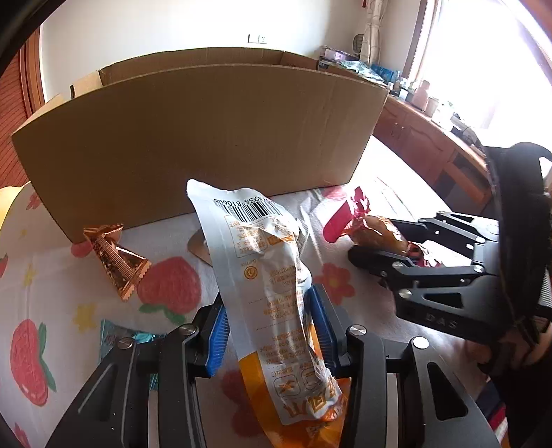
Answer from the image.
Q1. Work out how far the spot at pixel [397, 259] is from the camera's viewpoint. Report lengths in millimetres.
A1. 130

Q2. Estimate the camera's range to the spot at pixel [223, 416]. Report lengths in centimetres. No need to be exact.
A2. 8

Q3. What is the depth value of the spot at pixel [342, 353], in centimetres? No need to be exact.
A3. 7

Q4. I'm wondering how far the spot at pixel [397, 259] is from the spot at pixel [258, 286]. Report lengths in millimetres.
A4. 96

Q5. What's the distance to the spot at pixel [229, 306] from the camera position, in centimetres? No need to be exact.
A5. 9

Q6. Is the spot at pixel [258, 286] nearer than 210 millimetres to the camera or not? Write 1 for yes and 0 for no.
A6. 1

